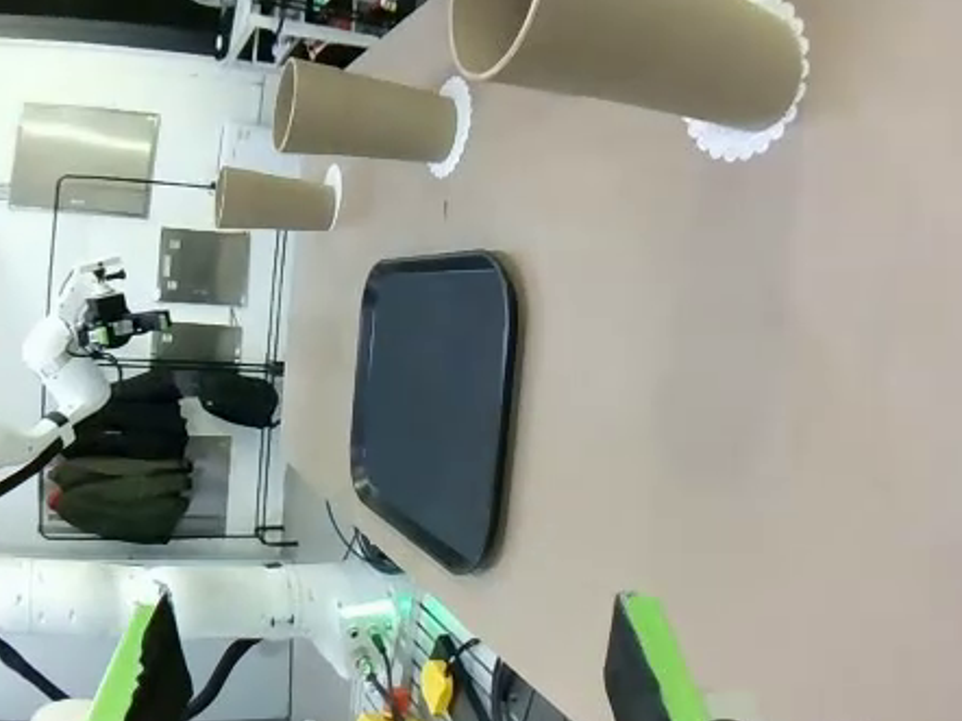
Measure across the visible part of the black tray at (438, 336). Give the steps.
Actual span ≈ 26.5 cm
Edges: (422, 547), (444, 256)
Span in the image = √((444 - 422)² + (547 - 256)²) = 292 px
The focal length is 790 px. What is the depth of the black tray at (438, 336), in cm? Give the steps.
Depth = focal length × actual span / span in the image = 790 × 26.5 / 292 = 71.7 cm
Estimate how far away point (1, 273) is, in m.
4.09
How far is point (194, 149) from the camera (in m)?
4.32
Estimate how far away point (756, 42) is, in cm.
30.3
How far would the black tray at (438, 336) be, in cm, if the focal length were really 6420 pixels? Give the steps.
Depth = focal length × actual span / span in the image = 6420 × 26.5 / 292 = 582.6 cm
